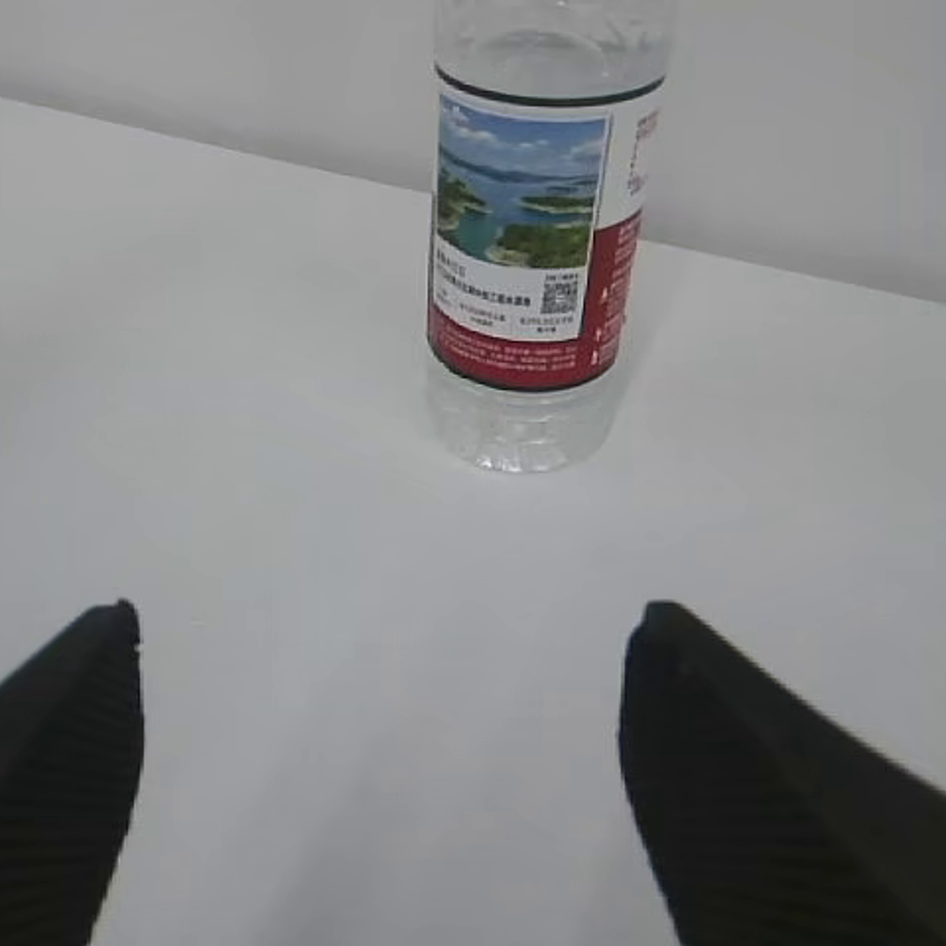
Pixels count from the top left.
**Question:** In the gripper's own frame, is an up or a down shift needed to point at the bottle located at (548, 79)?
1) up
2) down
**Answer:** 1

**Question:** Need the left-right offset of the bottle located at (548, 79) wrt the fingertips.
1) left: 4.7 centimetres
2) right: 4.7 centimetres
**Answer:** 2

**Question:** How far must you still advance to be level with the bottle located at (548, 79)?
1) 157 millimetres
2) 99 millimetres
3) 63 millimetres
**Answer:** 1

